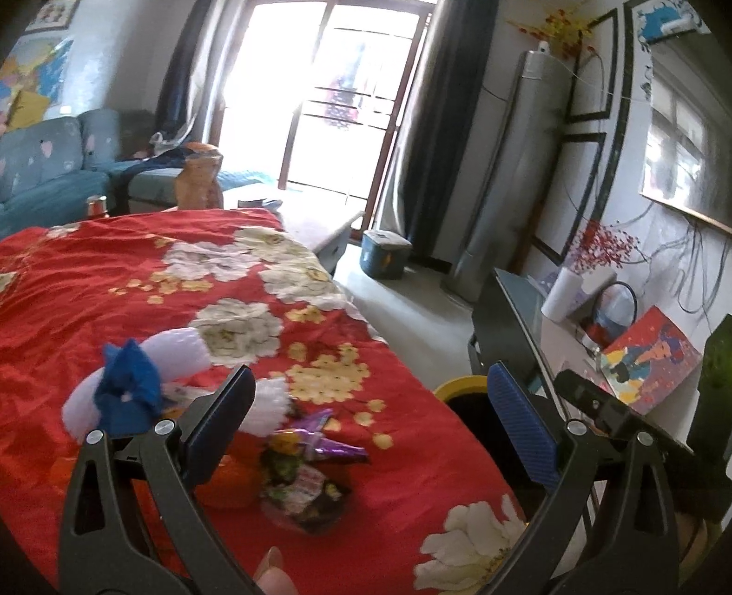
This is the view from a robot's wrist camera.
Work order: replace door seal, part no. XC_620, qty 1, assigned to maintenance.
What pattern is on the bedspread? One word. Floral
In this picture, how far from the camera is the red cloth at <135, 283>? In metres, please. Approximately 0.299m.
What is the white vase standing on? The white vase is standing on the long cabinet by the wall.
What's the distance to the spot at pixel <303, 122> from the camera position? In metres, please. Approximately 2.060m.
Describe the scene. A robot gripper is held over a bed in a bright, lived-in room, with a few small items lying on the cover. A sofa and a glass door with dark curtains are at the back. On the right, a screen hangs on the wall above a long cabinet with a vase and other things on it.
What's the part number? XC_620
I want to know how far the wrappers at <303, 478> is from the red cloth at <135, 283>. In metres, please. Approximately 0.333m.
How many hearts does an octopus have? An octopus has three hearts.
